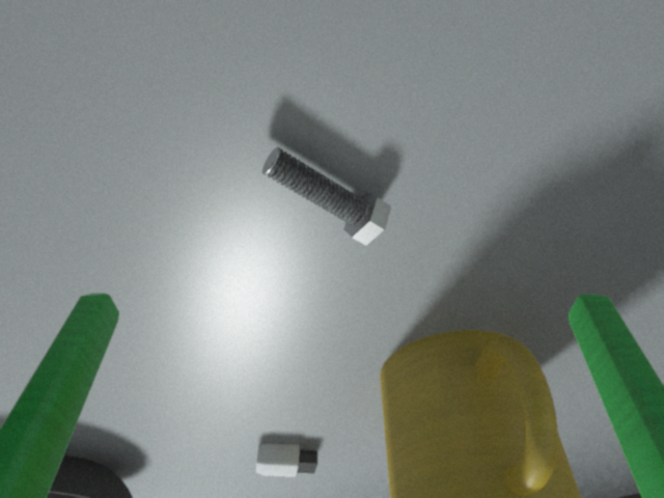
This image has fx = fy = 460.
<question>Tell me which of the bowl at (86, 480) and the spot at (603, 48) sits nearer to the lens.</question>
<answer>the spot at (603, 48)</answer>
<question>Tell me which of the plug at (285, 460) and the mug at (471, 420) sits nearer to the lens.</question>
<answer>the mug</answer>
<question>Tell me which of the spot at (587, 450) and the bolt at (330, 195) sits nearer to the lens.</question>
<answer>the bolt at (330, 195)</answer>
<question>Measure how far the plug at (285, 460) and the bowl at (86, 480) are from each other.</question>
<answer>13.2 centimeters</answer>
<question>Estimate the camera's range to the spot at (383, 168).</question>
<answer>15.1 centimeters</answer>
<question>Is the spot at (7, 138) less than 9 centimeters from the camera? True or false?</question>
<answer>false</answer>
